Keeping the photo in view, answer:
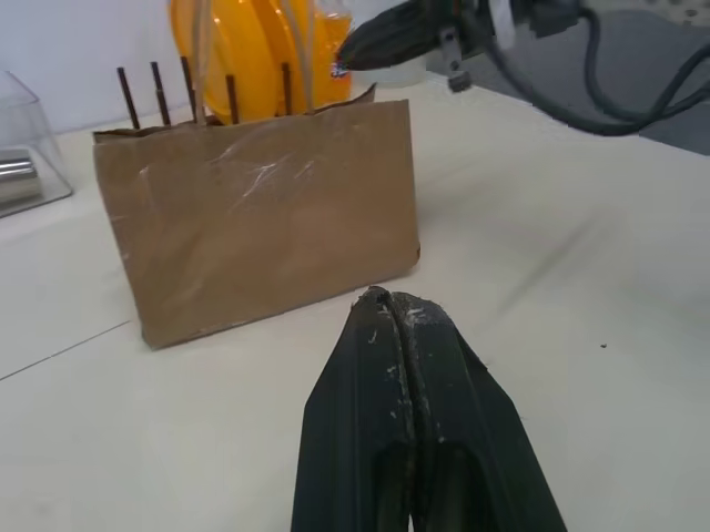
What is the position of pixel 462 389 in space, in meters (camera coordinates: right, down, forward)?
(0.016, 0.018, 0.065)

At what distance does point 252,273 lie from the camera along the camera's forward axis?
0.934ft

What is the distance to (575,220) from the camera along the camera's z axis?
15.50 inches

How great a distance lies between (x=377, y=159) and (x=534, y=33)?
0.394 ft

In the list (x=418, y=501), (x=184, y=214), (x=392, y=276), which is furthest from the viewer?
(x=392, y=276)

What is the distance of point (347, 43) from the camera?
0.30m

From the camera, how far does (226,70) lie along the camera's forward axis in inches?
17.29

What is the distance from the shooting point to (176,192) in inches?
9.69

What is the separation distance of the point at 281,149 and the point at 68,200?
10.92 inches

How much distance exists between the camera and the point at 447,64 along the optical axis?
270 millimetres

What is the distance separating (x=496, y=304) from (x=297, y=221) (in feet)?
0.50

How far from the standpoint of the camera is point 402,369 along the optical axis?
0.07 metres

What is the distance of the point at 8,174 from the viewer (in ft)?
1.33

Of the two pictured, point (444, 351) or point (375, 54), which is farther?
point (375, 54)

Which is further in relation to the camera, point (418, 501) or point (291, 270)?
point (291, 270)

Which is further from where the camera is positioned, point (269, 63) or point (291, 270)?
point (269, 63)

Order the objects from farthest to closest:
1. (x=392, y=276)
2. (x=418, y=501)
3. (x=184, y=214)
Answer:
1. (x=392, y=276)
2. (x=184, y=214)
3. (x=418, y=501)

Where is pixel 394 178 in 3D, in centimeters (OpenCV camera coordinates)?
(2.7, -6.3, 30.0)

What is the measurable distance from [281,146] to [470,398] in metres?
0.23

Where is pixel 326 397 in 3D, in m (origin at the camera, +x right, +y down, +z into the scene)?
(-0.004, 0.020, 0.067)

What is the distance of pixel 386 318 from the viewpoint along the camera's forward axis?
0.262ft

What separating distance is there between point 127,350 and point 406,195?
0.700ft

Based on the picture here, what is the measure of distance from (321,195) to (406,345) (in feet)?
0.72
